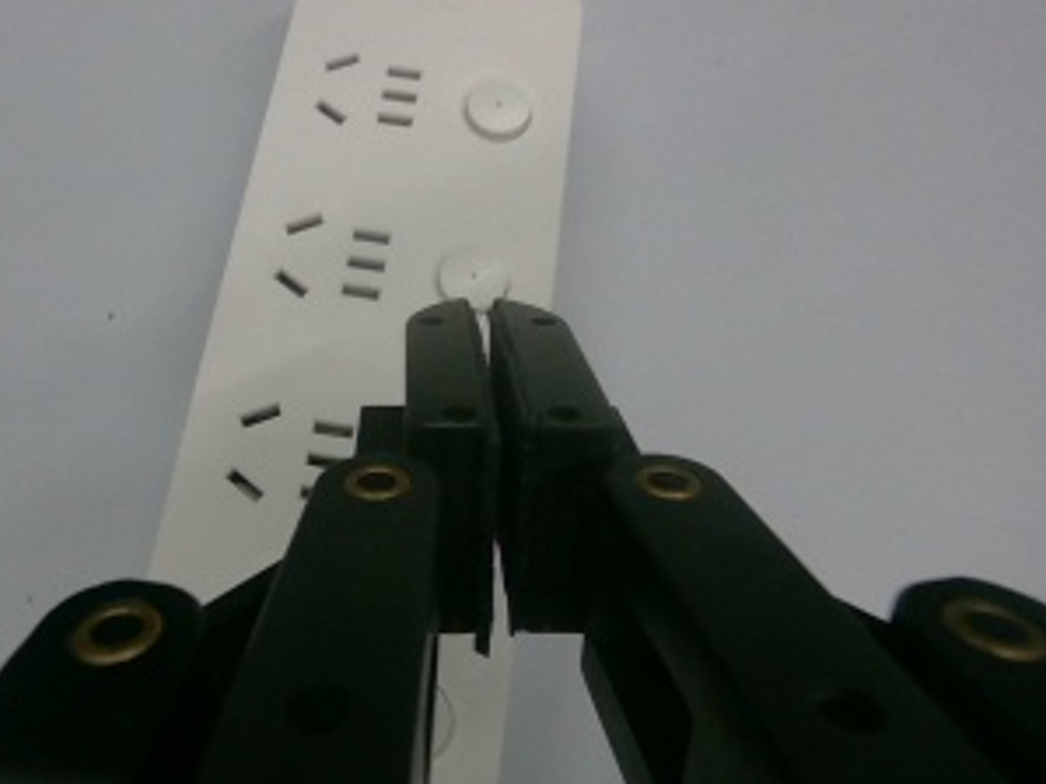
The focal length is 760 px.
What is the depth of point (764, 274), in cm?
19.7
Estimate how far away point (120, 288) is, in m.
0.186
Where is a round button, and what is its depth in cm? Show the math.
Position in the image: (495, 110)
Edges: (467, 112), (529, 112)
Span in the image = 529 - 467 = 62 px
Real span ≈ 1.4 cm
Distance from the camera = focal length × real span / span in the image = 760 × 1.4 / 62 = 17.2 cm
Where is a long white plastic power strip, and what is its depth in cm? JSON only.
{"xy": [407, 166], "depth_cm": 16.3}
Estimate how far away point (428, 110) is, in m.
0.167
